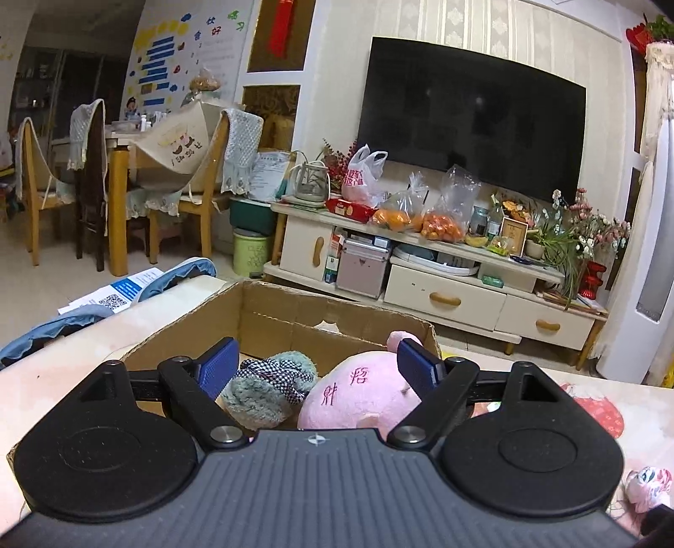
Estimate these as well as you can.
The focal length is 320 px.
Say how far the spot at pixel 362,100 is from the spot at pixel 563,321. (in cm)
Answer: ~141.3 centimeters
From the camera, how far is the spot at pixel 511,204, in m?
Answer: ~1.255 meters
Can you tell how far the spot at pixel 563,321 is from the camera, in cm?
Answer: ~105.1 centimeters
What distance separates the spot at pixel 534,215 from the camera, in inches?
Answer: ~48.5 inches
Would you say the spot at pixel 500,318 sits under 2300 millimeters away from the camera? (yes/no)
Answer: yes
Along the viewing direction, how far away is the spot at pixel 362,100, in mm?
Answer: ~1430 millimeters
